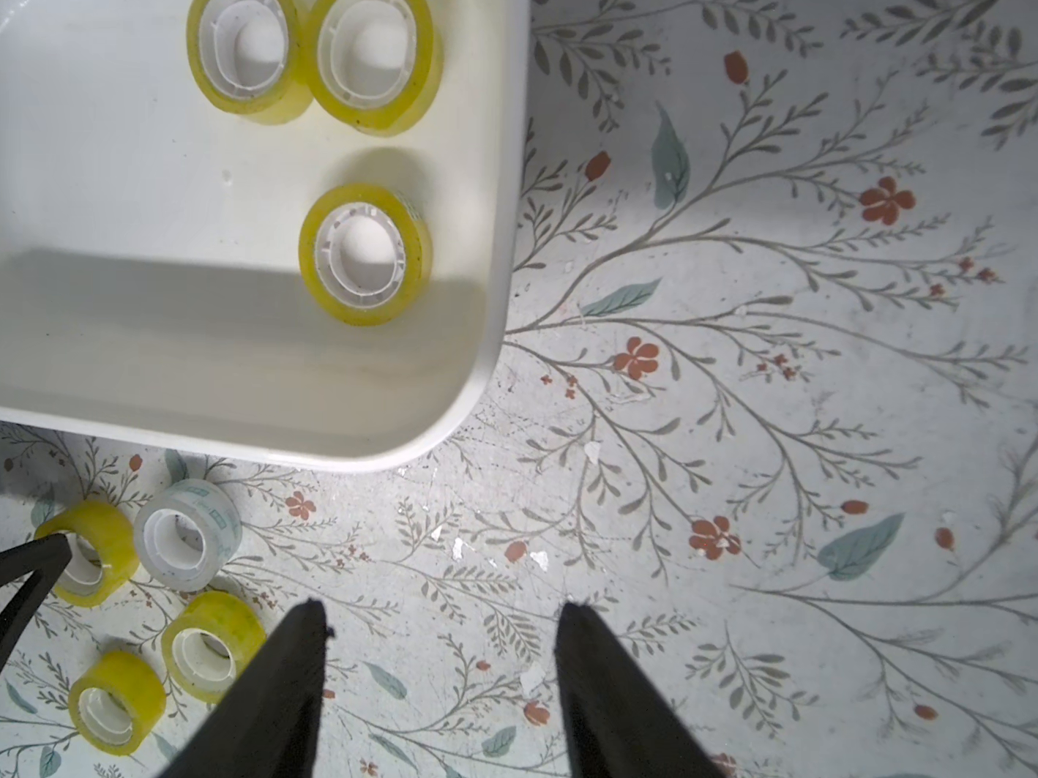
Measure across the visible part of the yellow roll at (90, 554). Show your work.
Real span: about 4.6 cm
Edge pixels: (74, 507), (106, 597)
Apparent span = sqrt((106 - 74)^2 + (597 - 507)^2) = 96 px
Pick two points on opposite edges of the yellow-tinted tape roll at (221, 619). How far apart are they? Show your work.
Real span: about 5.1 cm
Edge pixels: (177, 682), (243, 602)
Apparent span = sqrt((243 - 177)^2 + (682 - 602)^2) = 104 px
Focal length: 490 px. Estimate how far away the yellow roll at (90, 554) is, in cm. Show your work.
Distance = focal length * real span / apparent span = 490 * 4.6 / 96 = 23.5 cm
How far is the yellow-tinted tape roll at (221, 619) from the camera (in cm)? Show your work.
Distance = focal length * real span / apparent span = 490 * 5.1 / 104 = 24.0 cm
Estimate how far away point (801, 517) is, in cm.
19.0
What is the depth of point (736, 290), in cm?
17.8
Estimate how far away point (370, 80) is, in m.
0.183
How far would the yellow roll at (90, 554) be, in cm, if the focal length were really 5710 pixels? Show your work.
Distance = focal length * real span / apparent span = 5710 * 4.6 / 96 = 273.6 cm
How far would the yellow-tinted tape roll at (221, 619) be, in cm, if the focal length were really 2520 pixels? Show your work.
Distance = focal length * real span / apparent span = 2520 * 5.1 / 104 = 123.6 cm
